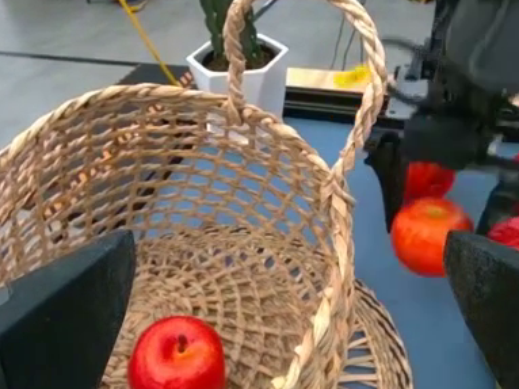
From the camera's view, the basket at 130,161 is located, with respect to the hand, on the left.
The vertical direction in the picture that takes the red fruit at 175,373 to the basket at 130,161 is up.
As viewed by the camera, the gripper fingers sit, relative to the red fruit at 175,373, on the right.
